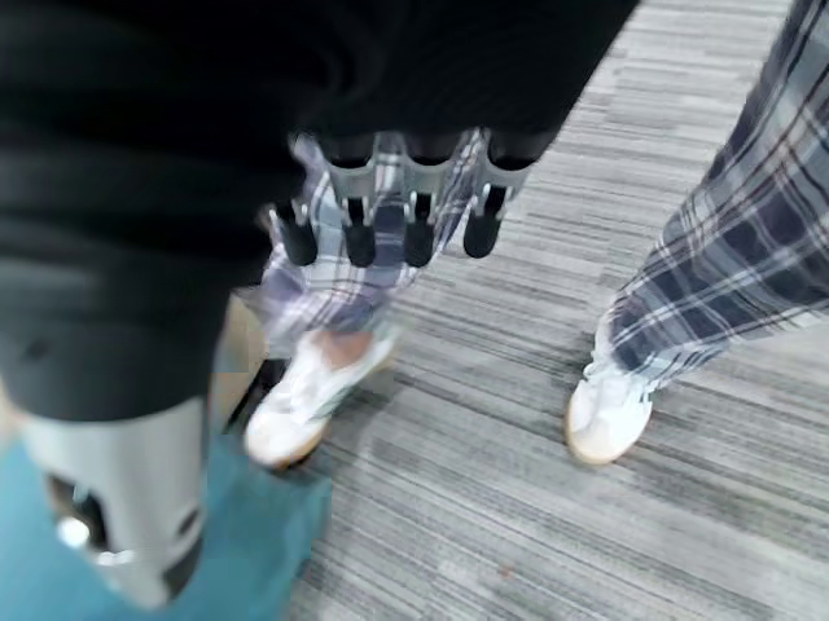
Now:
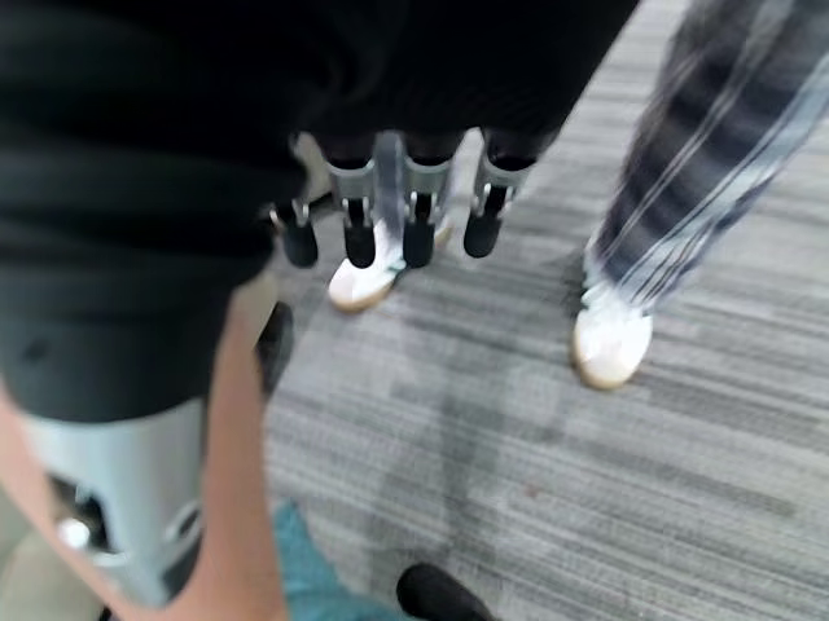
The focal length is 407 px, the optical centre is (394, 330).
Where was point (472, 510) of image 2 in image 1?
[441, 583]
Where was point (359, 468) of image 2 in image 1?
[335, 528]
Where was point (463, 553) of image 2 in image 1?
out of view
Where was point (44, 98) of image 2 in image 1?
on the gripper
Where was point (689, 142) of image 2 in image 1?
moved
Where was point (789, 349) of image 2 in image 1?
[784, 439]
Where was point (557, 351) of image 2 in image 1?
[543, 421]
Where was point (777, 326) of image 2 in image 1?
[774, 413]
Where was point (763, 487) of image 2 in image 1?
[741, 587]
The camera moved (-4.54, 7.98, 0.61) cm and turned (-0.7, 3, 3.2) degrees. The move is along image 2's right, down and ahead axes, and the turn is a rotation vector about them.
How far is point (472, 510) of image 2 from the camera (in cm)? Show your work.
Same point in image 1: (441, 583)
Lens distortion: small
With the camera's turn undone = (441, 583) rotated by (0.7, -3, -3.2) degrees = (433, 572)
Parallax in y = 572 - 510 = 62 px
Pixels from centre = 572 - 330 = 242 px
Depth = (focal length * move down - pixels from centre * move ahead) / parallax = (407 * 7.98 - 242 * 0.61) / 62 = (3247.86 - 147.62) / 62 = 3100.24 / 62 = 50.0 cm
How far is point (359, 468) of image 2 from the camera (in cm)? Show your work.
Same point in image 1: (335, 528)
Lens distortion: small
With the camera's turn undone = (335, 528) rotated by (0.7, -3, -3.2) degrees = (325, 527)
Parallax in y = 527 - 468 = 59 px
Pixels from centre = 527 - 330 = 197 px
Depth = (focal length * move down - pixels from centre * move ahead) / parallax = (407 * 7.98 - 197 * 0.61) / 59 = (3247.86 - 120.17) / 59 = 3127.69 / 59 = 53.0 cm
